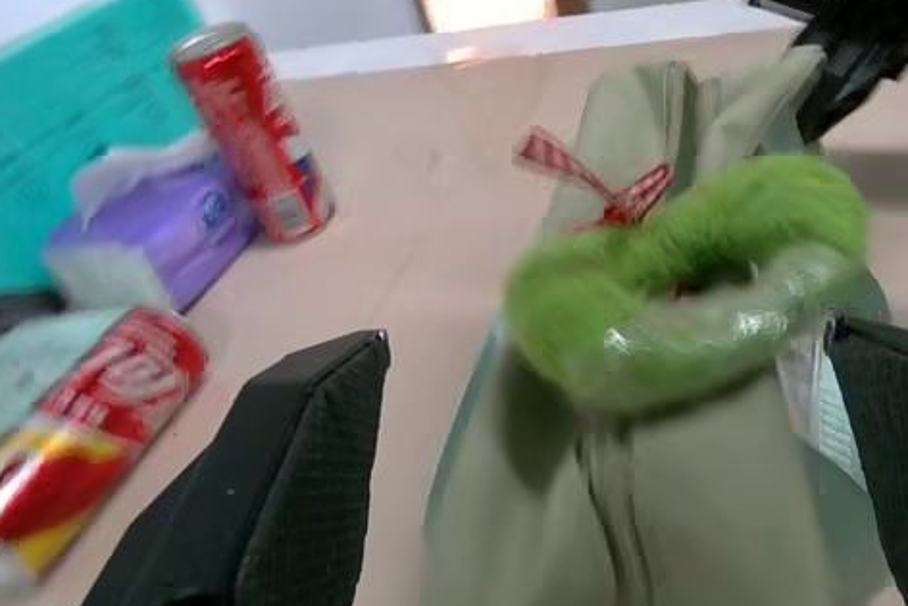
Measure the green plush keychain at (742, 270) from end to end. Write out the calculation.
Actual span ~ 7.4 cm
Endpoints: (528, 359), (866, 219)
Span in pixels = sqrt((866 - 528)**2 + (359 - 219)**2) = 366 px
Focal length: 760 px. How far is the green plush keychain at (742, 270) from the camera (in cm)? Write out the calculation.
Depth = focal length * actual span / span in pixels = 760 * 7.4 / 366 = 15.4 cm
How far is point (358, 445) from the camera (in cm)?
8.8
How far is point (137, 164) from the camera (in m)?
0.471
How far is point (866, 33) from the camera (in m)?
0.287
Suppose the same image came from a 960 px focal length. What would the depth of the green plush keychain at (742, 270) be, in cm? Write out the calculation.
Depth = focal length * actual span / span in pixels = 960 * 7.4 / 366 = 19.4 cm
